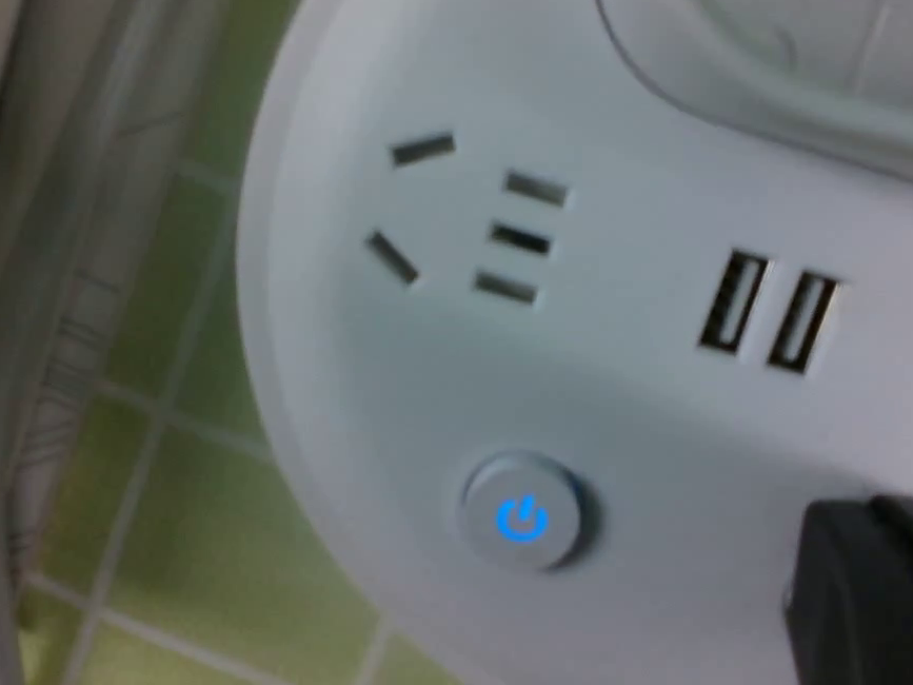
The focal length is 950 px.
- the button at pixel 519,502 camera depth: 11.7 centimeters
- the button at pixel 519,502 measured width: 1.5 centimeters
